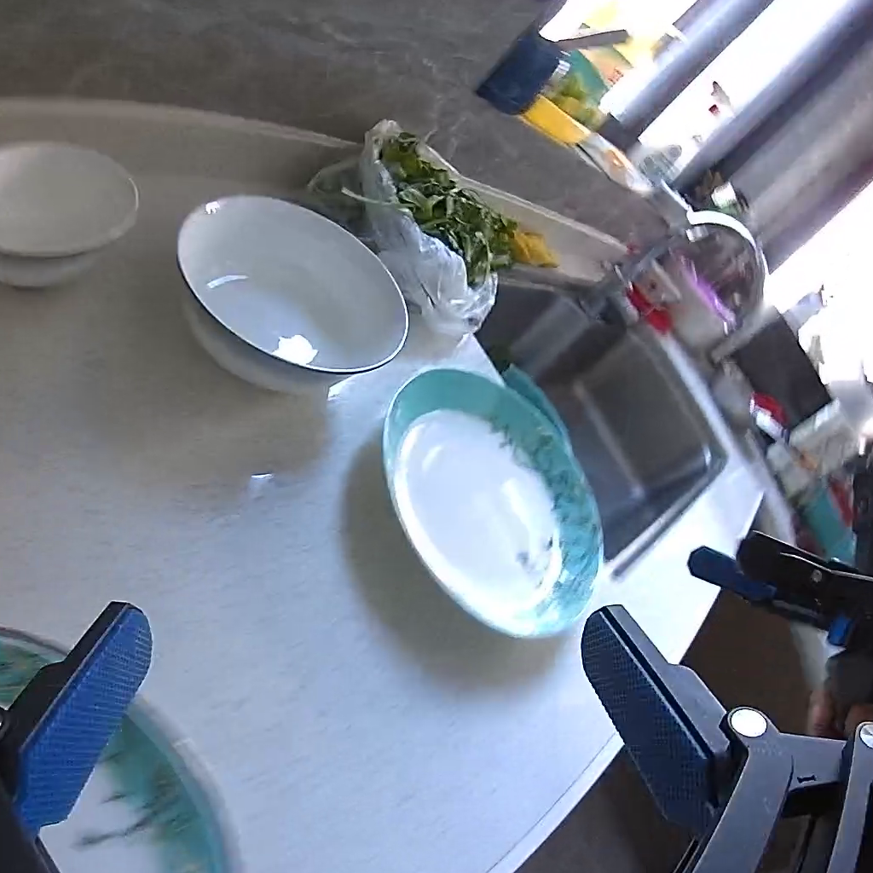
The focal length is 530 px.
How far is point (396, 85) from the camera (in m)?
0.46
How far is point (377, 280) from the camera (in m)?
0.39
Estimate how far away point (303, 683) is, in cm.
25.5
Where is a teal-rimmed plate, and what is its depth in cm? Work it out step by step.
Location: (497, 511)
Edge pixels: (426, 372), (561, 630)
Apparent size = √((561 - 426)² + (630 - 372)²) = 291 px
Real size ≈ 22.1 cm
Depth = focal length × real size / apparent size = 530 × 22.1 / 291 = 40.3 cm
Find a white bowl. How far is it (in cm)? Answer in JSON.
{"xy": [288, 303], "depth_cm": 38.5}
